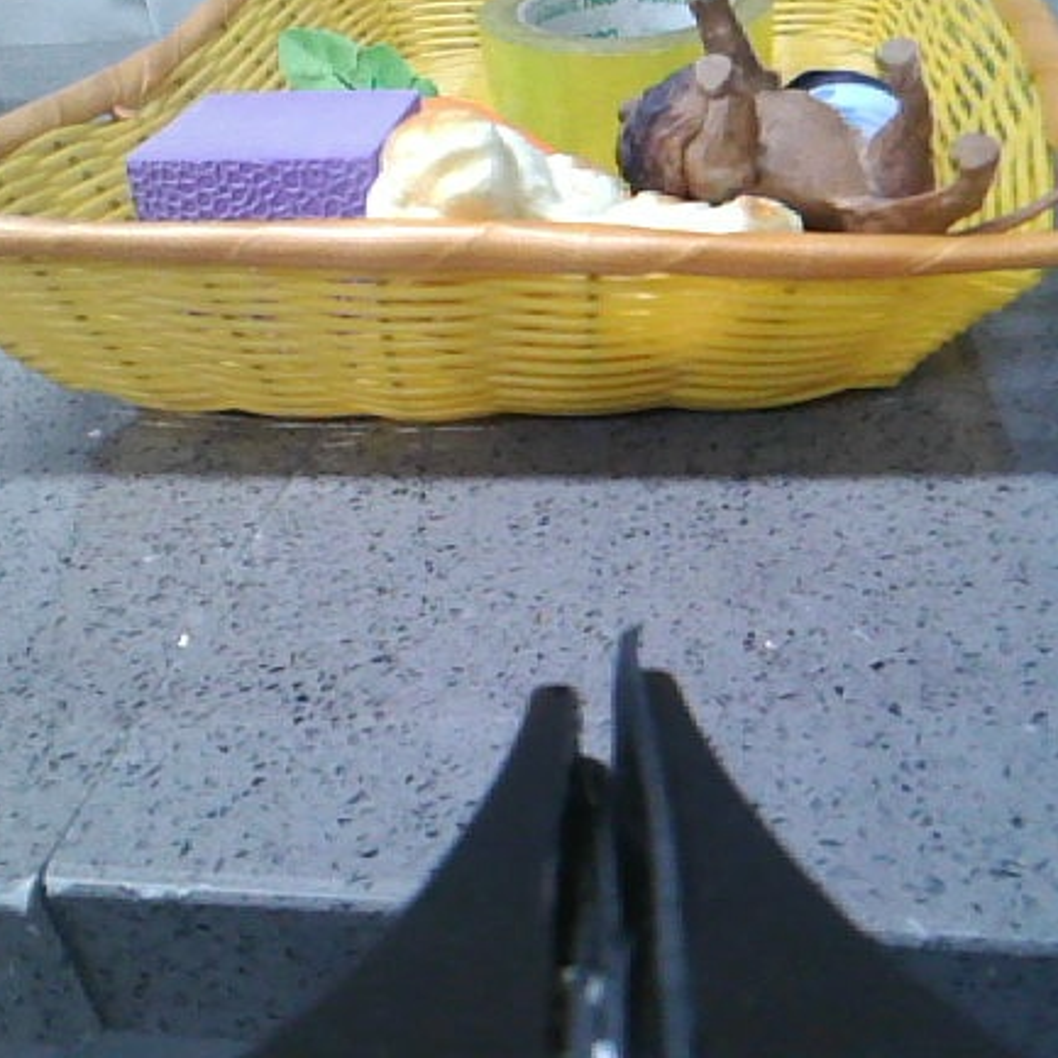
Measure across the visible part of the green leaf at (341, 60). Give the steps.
Physical span ~ 4.3 cm
Edge pixels: (280, 57), (412, 64)
Span in pixels = sqrt((412 - 280)**2 + (64 - 57)**2) = 132 px
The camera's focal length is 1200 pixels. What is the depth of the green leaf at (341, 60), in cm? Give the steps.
Distance = focal length * physical span / span in pixels = 1200 * 4.3 / 132 = 39.1 cm
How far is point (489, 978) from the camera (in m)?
0.068
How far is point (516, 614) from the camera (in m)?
0.244
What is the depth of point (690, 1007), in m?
0.065
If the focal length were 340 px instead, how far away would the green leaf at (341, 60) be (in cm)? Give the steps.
Distance = focal length * physical span / span in pixels = 340 * 4.3 / 132 = 11.1 cm
